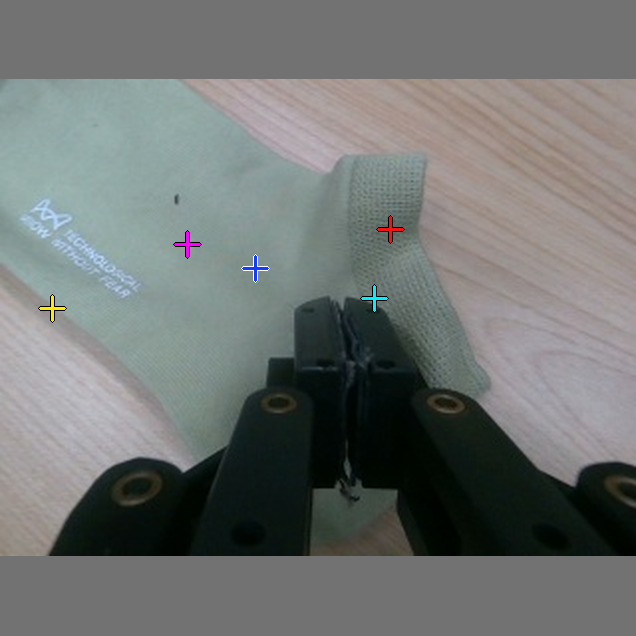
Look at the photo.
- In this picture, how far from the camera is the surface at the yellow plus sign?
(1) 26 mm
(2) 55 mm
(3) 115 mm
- (3) 115 mm
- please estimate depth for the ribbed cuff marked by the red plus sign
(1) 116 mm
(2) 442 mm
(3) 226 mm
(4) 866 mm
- (1) 116 mm
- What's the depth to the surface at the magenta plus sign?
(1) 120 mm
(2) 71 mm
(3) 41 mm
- (1) 120 mm
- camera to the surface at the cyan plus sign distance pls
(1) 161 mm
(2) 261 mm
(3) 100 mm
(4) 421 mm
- (3) 100 mm
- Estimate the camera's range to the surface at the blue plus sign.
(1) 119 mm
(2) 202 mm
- (1) 119 mm
